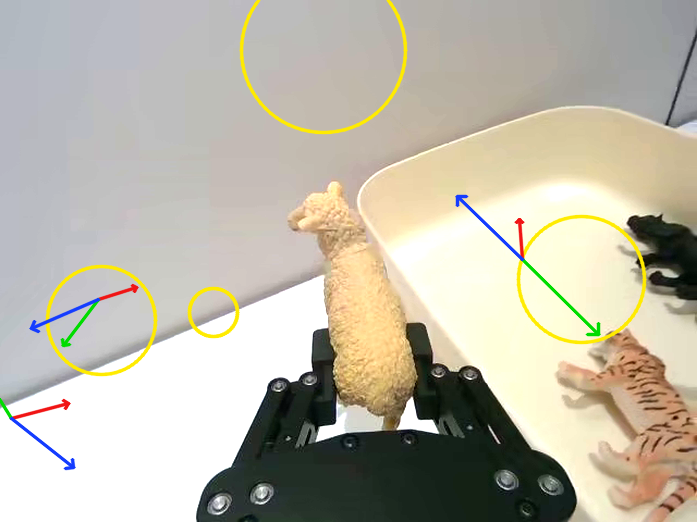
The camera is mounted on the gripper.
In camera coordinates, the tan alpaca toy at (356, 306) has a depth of 16 cm.
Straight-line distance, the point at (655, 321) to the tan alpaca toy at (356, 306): 25 cm.
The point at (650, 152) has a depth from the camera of 34 cm.
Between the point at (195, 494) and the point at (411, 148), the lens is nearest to the point at (195, 494).
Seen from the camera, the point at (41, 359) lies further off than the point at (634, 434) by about 7 cm.
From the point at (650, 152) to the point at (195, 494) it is 41 cm.
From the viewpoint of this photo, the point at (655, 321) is 30 cm away.
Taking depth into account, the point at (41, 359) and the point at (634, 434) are 40 cm apart.
